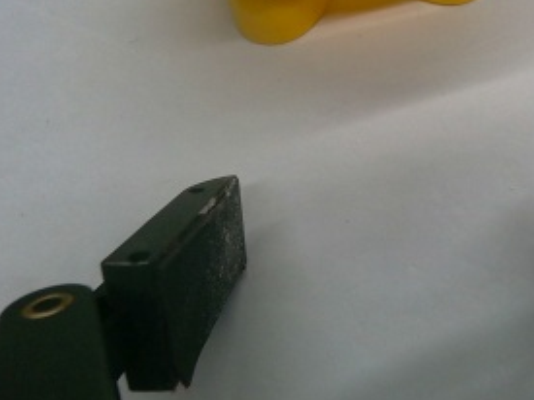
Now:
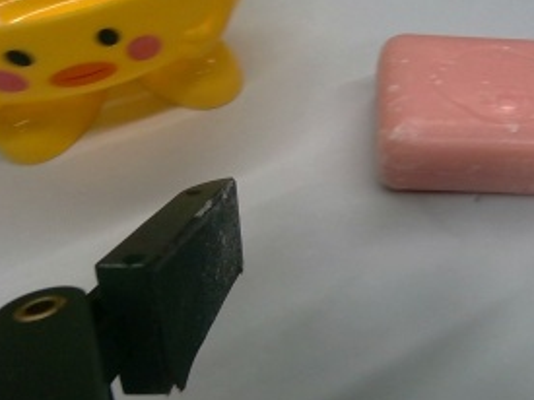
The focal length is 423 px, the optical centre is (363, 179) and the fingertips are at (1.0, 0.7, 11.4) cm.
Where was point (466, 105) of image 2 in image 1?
out of view
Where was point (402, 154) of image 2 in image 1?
out of view
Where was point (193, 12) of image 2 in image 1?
out of view
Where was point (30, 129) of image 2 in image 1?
[281, 0]
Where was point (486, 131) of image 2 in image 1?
out of view
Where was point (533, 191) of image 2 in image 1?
out of view
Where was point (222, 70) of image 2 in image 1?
out of view
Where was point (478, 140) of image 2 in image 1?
out of view
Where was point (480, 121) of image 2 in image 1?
out of view
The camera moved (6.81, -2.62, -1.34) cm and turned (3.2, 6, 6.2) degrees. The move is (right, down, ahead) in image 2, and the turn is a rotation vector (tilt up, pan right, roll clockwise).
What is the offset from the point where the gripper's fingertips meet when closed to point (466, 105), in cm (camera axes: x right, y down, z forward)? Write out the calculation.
Match in image 1: out of view, so can't triangulate
Depth by eye ~ 12.9 cm
Right of the camera = (x - centre x) * depth / focal length = (466 - 363) * 12.9 / 423 = 3.1 cm
Down from the camera = (y - centre y) * depth / focal length = (105 - 179) * 12.9 / 423 = -2.3 cm
From the fingertips = (right, down, depth) - fingertips = (3.1, -2.3, 12.9) - (1.0, 0.7, 11.4) = (2.1, -3.0, 1.5) cm
Between the fingers? no
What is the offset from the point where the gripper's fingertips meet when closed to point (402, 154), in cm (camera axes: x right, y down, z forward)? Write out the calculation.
Match in image 1: out of view, so can't triangulate
Depth by eye ~ 12.6 cm
Right of the camera = (x - centre x) * depth / focal length = (402 - 363) * 12.6 / 423 = 1.2 cm
Down from the camera = (y - centre y) * depth / focal length = (154 - 179) * 12.6 / 423 = -0.7 cm
From the fingertips = (right, down, depth) - fingertips = (1.2, -0.7, 12.6) - (1.0, 0.7, 11.4) = (0.2, -1.4, 1.2) cm
Between the fingers? no
